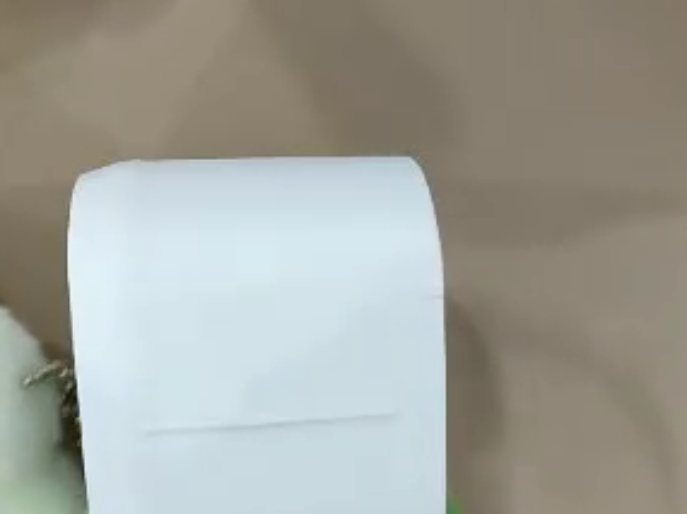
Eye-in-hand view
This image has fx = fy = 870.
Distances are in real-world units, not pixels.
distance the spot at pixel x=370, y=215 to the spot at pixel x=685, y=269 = 11 centimeters.
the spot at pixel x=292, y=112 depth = 17 centimeters.
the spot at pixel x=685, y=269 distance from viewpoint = 18 centimeters.
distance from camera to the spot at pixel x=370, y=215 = 11 centimeters.
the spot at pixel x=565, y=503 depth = 19 centimeters.
